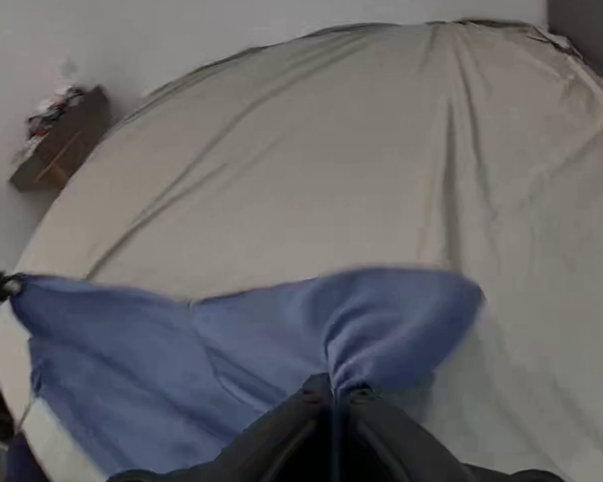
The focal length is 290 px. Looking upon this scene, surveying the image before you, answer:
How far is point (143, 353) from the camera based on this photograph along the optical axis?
272 mm

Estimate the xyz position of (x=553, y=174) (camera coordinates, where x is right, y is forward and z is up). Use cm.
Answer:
(32.0, 26.6, 9.4)

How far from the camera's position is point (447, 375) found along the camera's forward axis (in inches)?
7.78

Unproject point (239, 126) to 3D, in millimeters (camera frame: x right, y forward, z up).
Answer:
(-137, 584, 247)

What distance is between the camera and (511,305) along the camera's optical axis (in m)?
0.208

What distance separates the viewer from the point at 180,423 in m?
0.219

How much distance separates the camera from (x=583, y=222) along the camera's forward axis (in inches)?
8.54

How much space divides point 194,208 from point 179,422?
0.326 m

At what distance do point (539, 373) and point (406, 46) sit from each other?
0.814 m

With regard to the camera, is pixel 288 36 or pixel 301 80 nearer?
pixel 301 80

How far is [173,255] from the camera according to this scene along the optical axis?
1.320ft

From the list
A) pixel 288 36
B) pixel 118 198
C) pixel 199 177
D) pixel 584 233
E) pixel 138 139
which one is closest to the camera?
pixel 584 233

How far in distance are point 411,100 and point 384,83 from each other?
0.101 m

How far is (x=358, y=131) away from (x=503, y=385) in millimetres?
400

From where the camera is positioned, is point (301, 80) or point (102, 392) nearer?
point (102, 392)

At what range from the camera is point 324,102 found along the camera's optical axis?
533 millimetres

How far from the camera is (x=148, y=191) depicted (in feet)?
1.837

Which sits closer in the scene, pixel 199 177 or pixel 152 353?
pixel 152 353

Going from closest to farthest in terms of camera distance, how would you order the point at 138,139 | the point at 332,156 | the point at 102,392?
the point at 102,392 < the point at 332,156 < the point at 138,139

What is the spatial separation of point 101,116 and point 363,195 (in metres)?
1.883

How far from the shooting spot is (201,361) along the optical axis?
249 millimetres

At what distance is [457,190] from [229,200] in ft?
1.052

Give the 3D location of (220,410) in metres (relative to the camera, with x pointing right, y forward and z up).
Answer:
(-0.076, 0.221, -0.150)
